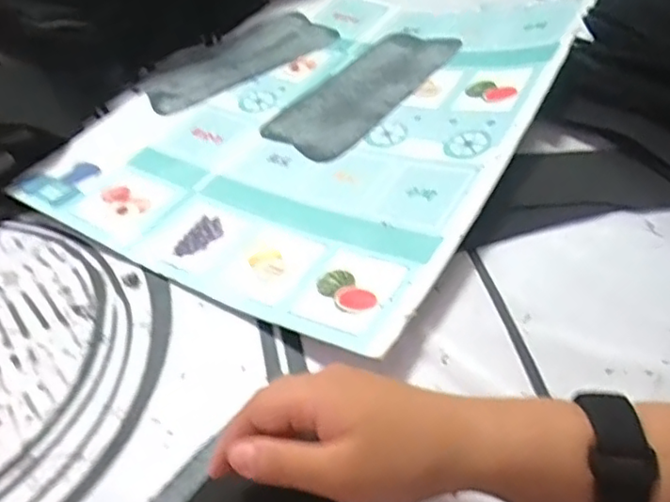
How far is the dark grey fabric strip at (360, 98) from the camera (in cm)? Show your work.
Edges: (298, 151), (456, 38)
True span ≈ 19.9 cm
Apparent span = √((456 − 298)² + (151 − 38)²) = 194 px
Focal length ≈ 630 px
Depth = focal length × true span / apparent span = 630 × 19.9 / 194 = 64.6 cm
